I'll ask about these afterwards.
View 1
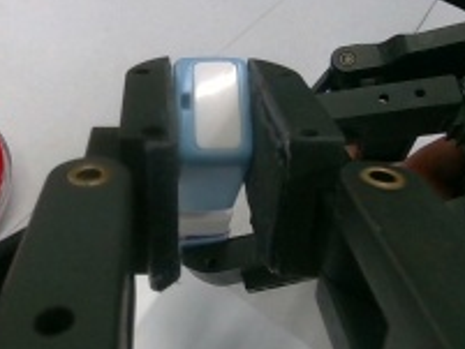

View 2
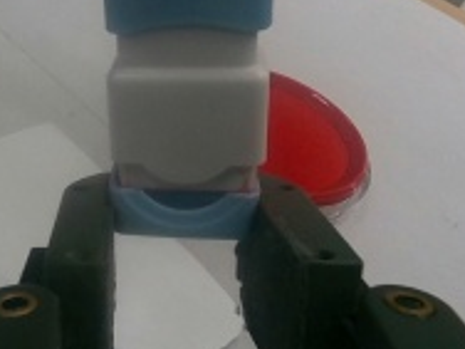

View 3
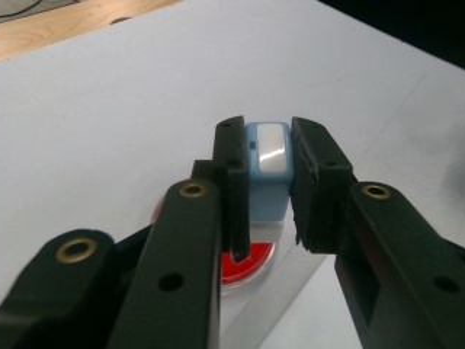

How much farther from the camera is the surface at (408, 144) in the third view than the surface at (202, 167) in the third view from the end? 18.4 centimeters
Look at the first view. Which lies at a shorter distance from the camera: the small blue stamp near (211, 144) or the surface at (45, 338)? the surface at (45, 338)
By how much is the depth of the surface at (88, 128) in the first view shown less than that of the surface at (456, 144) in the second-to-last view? 4.0 centimeters
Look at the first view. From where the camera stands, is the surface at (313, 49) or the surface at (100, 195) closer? the surface at (100, 195)
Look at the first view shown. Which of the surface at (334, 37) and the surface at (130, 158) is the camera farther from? the surface at (334, 37)
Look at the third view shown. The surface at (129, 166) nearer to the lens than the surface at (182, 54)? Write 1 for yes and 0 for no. 1
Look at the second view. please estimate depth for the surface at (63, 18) 24.2 centimeters
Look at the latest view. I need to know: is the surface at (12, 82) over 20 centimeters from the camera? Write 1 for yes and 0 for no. 1
